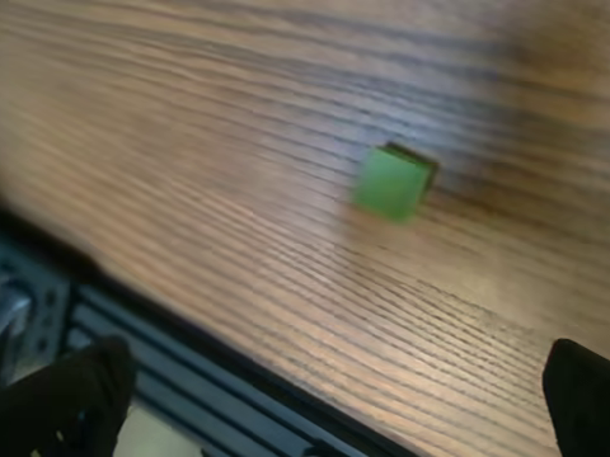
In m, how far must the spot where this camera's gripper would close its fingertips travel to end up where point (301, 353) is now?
0.14

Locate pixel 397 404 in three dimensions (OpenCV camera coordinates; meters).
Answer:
(0.050, 0.095, 0.220)

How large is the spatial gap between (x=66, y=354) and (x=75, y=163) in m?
0.13

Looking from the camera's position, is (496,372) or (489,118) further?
(496,372)

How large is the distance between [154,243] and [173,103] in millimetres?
83

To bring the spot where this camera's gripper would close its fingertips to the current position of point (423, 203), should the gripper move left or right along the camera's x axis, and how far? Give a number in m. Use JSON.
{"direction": "right", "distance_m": 0.050}

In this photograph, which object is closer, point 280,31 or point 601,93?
point 601,93

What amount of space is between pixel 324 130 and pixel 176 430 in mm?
214

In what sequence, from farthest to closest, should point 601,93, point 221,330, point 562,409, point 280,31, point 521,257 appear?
1. point 221,330
2. point 280,31
3. point 521,257
4. point 601,93
5. point 562,409

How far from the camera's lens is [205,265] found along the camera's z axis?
246mm

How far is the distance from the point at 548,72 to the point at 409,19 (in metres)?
0.06

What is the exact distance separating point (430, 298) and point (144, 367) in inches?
7.27

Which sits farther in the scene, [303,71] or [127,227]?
[127,227]

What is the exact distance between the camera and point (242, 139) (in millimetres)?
222

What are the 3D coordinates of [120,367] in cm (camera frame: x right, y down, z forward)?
(-4.0, 3.1, 9.3)

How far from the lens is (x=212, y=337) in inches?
10.05

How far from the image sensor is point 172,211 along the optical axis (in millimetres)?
247

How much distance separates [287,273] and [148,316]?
9.8 cm

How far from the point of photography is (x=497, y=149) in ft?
0.58

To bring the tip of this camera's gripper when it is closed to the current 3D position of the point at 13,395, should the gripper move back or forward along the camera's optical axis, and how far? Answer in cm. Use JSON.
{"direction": "back", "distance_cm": 2.7}

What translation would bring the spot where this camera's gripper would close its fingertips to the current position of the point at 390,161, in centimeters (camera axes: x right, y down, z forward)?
(2.9, -5.9, 7.4)

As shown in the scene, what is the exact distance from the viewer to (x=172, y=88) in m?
0.23

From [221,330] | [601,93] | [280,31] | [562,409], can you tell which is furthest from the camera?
[221,330]

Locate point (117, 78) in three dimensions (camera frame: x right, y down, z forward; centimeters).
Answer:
(-10.5, -8.5, 24.2)

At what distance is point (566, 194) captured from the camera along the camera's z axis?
0.17m

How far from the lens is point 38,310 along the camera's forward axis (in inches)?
11.23

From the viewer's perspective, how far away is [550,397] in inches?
3.45
